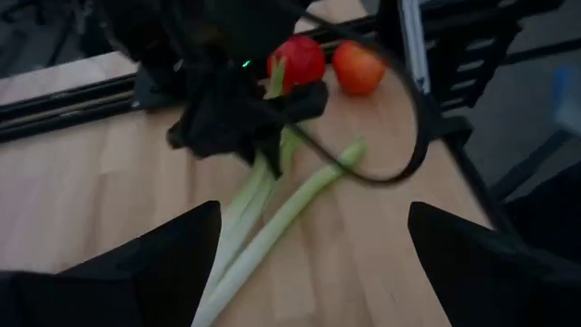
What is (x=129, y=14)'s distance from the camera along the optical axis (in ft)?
1.202

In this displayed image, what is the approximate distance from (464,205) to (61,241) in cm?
49.8

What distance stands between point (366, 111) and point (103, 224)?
38.6 centimetres

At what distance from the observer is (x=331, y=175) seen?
375 mm

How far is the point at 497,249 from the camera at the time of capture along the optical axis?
0.227 ft

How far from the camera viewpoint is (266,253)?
13.35 inches

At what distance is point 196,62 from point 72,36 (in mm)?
2762

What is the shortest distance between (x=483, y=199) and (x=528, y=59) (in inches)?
67.59

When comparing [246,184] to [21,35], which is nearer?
[246,184]

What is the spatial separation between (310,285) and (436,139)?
0.799 ft

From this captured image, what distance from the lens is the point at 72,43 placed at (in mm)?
2277

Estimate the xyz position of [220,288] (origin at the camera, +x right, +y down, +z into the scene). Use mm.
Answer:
(-76, 135, 325)

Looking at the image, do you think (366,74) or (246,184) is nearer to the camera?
(246,184)

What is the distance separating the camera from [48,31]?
2.421m

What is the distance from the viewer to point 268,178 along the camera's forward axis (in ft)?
1.180

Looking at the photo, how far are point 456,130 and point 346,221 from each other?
18.6 cm

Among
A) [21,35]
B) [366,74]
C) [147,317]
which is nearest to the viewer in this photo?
[147,317]

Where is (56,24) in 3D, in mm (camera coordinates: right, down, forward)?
(-1919, -1137, 2459)

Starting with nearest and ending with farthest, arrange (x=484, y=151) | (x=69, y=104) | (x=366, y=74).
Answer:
1. (x=366, y=74)
2. (x=69, y=104)
3. (x=484, y=151)

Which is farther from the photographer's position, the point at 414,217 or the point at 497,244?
the point at 414,217

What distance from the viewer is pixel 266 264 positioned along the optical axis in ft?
1.092

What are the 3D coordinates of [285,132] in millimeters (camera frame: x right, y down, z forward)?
(-7, -41, 395)

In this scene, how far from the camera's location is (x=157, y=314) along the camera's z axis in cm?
6.5
